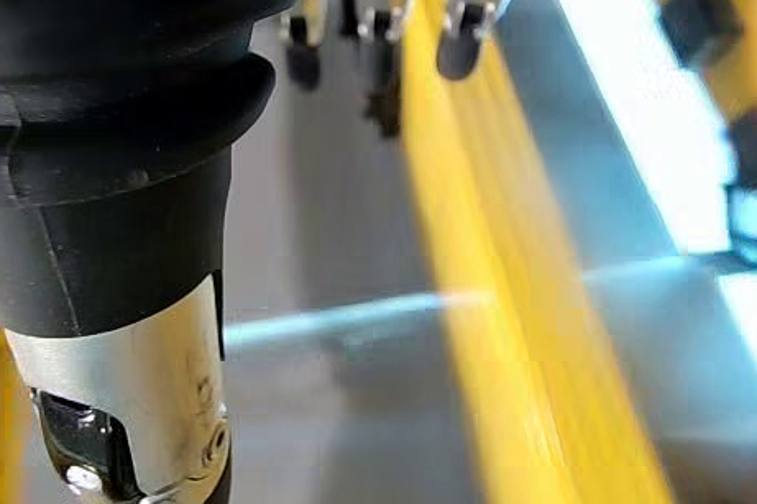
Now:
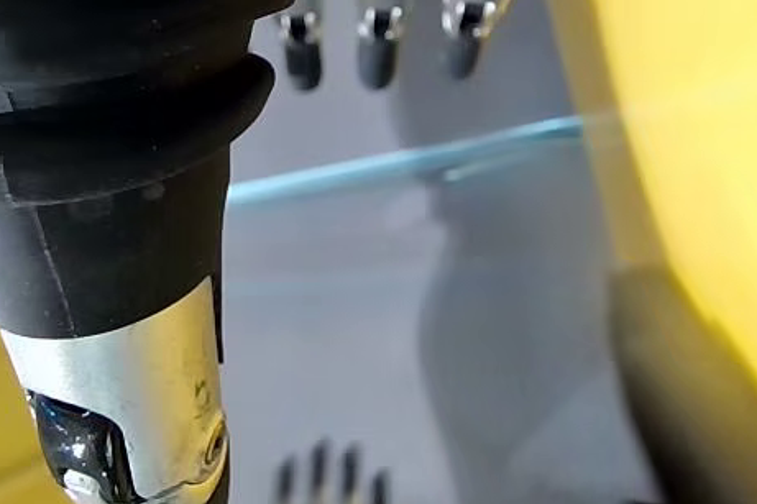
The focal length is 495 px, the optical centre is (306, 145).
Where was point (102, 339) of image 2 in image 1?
on the gripper
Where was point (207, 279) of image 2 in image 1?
on the gripper
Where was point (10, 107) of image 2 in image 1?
on the gripper
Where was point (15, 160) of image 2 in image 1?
on the gripper
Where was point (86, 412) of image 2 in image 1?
on the gripper
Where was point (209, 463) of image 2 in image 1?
on the gripper
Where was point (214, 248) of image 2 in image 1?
on the gripper
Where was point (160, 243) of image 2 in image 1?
on the gripper
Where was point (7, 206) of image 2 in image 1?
on the gripper
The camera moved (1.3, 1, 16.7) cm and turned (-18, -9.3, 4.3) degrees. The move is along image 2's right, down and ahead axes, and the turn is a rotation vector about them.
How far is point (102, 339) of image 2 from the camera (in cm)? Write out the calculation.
Match in image 1: it moves with the camera, so can't triangulate
Depth by eye ≈ 8.0 cm
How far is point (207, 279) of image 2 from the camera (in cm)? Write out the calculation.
Match in image 1: it moves with the camera, so can't triangulate
Depth by eye ≈ 8.8 cm
